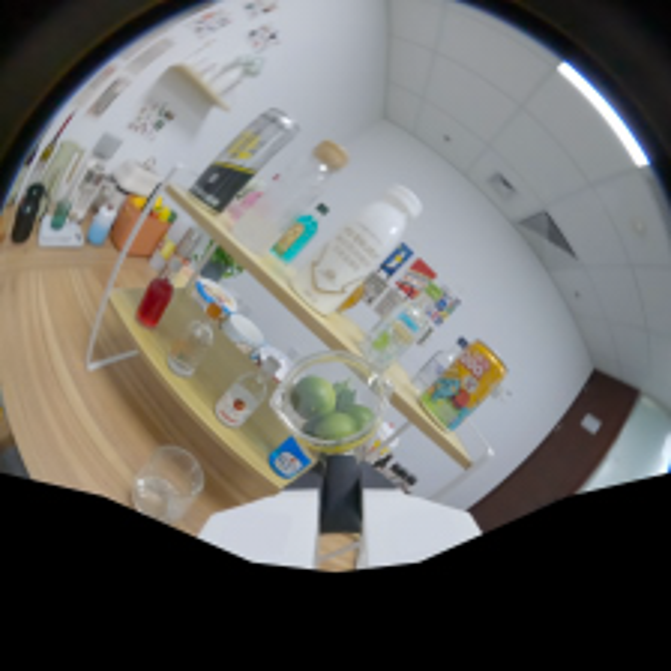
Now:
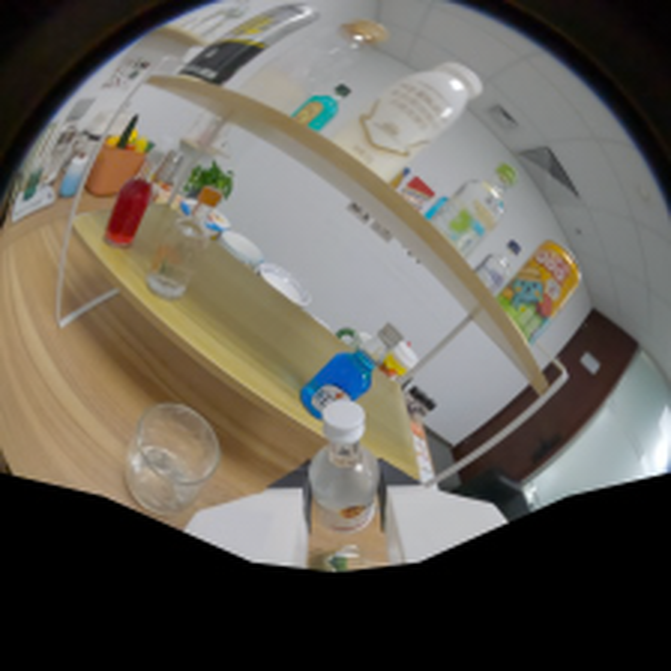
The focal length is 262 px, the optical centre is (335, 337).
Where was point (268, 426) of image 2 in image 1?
[251, 484]
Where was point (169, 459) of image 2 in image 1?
[166, 487]
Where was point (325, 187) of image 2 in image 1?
hidden
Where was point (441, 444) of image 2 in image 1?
hidden
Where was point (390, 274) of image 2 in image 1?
hidden
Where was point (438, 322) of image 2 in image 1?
hidden
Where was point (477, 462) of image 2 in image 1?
hidden
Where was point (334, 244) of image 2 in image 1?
hidden
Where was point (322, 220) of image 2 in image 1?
hidden
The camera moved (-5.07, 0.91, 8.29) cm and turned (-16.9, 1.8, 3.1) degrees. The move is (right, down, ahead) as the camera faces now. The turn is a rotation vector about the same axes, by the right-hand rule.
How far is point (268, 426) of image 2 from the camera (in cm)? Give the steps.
Match in image 1: (251, 484)
Lens distortion: too large to triangulate
Depth by eye ≈ 37.8 cm
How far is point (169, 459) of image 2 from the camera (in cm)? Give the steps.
Match in image 1: (166, 487)
Lens distortion: too large to triangulate
Depth by eye ≈ 19.7 cm
